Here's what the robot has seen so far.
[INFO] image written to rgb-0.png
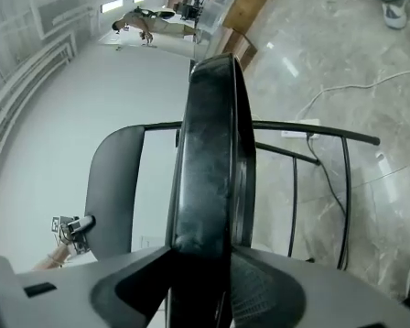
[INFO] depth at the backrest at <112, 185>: 35.5 centimetres.
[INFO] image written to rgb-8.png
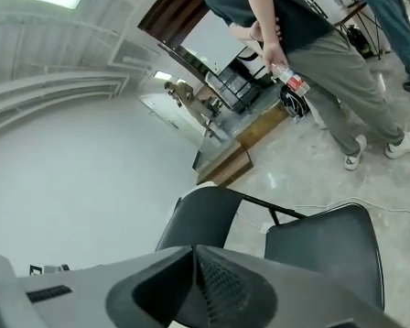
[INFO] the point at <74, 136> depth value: 132.1 centimetres.
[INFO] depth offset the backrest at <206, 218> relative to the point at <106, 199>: -76.5 centimetres.
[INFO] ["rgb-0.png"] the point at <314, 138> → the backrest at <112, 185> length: 88.8 centimetres.
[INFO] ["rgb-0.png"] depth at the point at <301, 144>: 67.9 centimetres.
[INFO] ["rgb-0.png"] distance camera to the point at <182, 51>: 270.2 centimetres.
